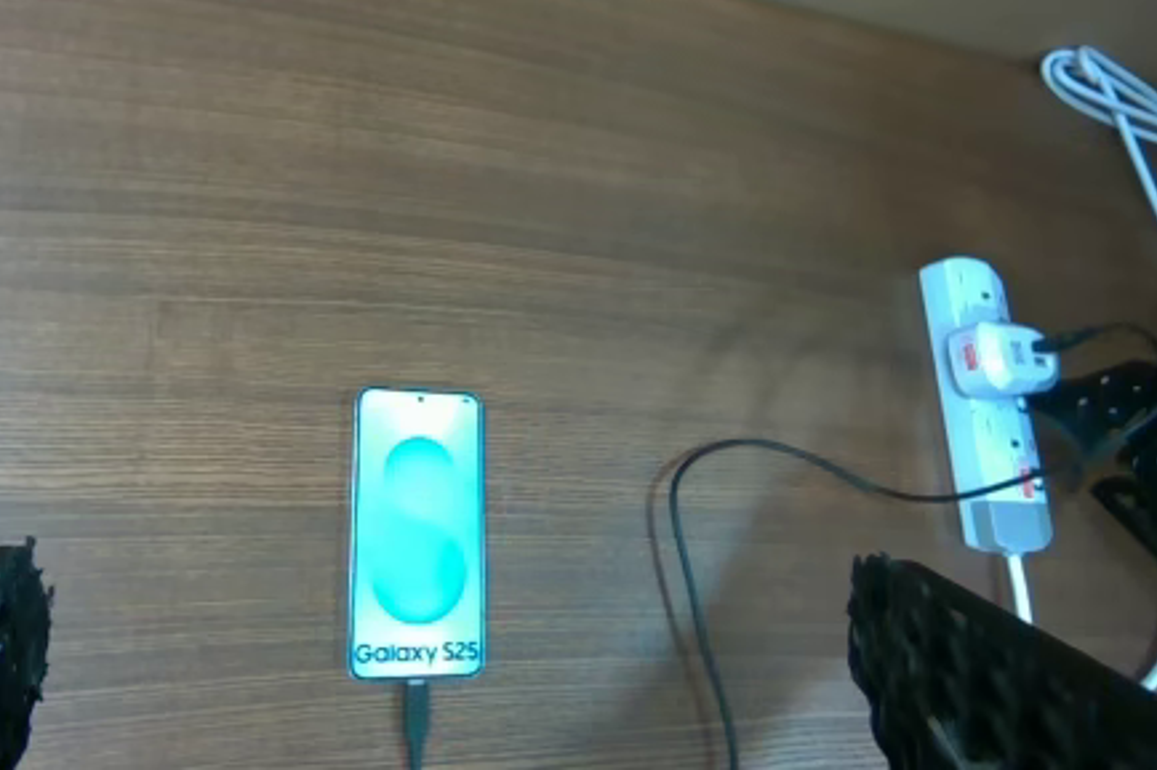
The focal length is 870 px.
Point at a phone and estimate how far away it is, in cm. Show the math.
Position in the image: (419, 475)
Edges: (417, 392), (417, 678)
Span in pixels = 678 − 392 = 286 px
Real span ≈ 14.4 cm
Distance = focal length × real span / span in pixels = 870 × 14.4 / 286 = 43.8 cm
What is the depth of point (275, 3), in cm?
52.7
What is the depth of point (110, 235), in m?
0.450
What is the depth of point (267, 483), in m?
0.439
